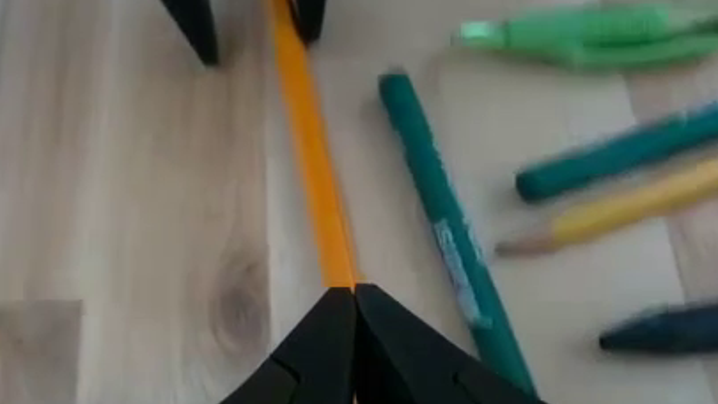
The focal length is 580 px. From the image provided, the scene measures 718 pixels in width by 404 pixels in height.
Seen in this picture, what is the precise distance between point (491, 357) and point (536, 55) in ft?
0.245

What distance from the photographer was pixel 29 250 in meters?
0.130

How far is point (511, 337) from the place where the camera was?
0.117 meters

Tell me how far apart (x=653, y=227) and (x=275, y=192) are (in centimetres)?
8.3

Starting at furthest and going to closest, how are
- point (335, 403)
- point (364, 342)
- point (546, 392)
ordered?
point (546, 392) → point (364, 342) → point (335, 403)

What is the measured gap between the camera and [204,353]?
0.120m

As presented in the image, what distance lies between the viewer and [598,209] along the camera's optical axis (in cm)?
12.8

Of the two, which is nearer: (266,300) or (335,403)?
(335,403)

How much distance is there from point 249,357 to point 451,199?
5.5 cm

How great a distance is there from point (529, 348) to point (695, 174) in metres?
0.052

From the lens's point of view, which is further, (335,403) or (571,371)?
(571,371)

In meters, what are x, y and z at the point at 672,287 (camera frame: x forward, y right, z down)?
(0.125, 0.065, 0.018)

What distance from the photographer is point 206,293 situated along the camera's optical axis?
0.125 metres

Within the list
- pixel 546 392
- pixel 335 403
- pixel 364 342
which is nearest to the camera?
pixel 335 403

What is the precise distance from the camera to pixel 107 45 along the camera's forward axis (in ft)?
0.496

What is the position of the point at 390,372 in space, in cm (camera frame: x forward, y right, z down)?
(7.5, 0.4, 2.2)

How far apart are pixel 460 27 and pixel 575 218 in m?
0.057

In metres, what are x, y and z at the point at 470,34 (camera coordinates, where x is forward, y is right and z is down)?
(0.143, 0.027, -0.040)

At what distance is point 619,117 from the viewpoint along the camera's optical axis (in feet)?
0.459

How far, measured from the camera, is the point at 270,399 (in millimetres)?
63

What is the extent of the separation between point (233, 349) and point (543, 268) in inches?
2.70

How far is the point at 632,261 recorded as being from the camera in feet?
0.417

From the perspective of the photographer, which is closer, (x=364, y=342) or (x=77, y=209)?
(x=364, y=342)
